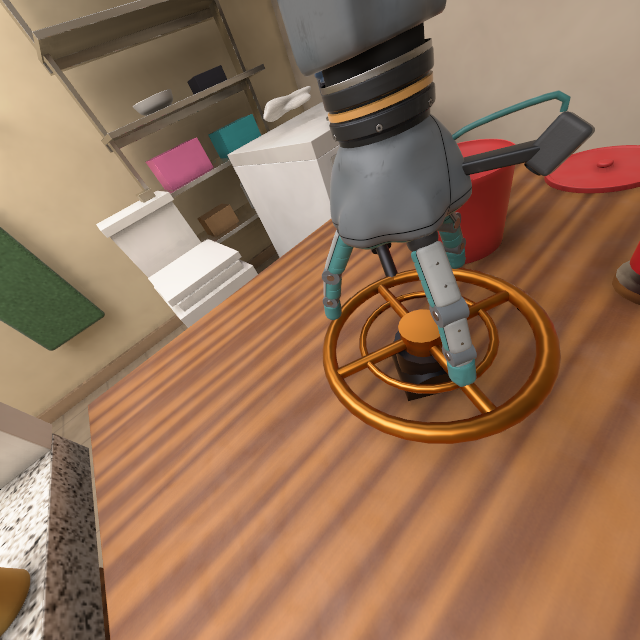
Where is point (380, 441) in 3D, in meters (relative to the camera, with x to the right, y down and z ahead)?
(0.062, 0.124, 0.278)

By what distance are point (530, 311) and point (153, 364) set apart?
57.3 cm

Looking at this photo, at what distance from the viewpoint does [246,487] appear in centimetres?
29.1

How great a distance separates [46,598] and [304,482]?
0.264 m

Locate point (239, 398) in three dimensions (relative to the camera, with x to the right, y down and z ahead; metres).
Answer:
(-0.113, 0.110, 0.380)

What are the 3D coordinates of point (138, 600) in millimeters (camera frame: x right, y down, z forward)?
(-168, 260, 252)

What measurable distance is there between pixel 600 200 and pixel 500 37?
1399 mm

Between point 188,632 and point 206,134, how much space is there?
2.371m

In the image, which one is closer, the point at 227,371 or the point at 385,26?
the point at 385,26

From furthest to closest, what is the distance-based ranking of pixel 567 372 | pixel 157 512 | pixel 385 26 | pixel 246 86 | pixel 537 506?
pixel 246 86, pixel 157 512, pixel 567 372, pixel 537 506, pixel 385 26

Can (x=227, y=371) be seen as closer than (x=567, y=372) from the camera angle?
No

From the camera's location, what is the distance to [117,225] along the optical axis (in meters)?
1.278

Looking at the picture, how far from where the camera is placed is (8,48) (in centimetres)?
127.3

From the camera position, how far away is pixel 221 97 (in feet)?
5.668

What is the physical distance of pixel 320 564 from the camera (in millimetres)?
226

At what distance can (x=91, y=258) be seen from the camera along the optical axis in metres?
1.728

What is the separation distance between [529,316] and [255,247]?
7.837 feet

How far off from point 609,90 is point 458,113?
24.33 inches

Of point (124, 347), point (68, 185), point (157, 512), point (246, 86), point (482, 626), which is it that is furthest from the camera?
point (124, 347)

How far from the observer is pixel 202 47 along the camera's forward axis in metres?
1.714

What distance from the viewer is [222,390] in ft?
1.318

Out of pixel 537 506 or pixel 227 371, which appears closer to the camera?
pixel 537 506

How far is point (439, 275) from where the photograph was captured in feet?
0.550
